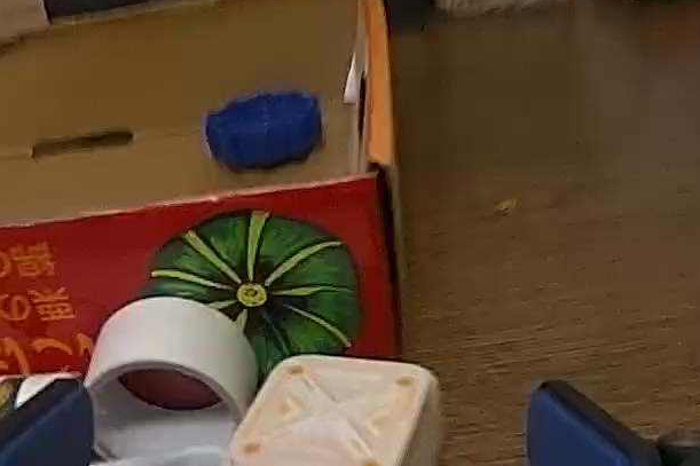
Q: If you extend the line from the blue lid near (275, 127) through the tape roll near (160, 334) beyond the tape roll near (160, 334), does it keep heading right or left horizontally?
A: Left.
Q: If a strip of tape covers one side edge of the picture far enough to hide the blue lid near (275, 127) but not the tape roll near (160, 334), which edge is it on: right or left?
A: Right.
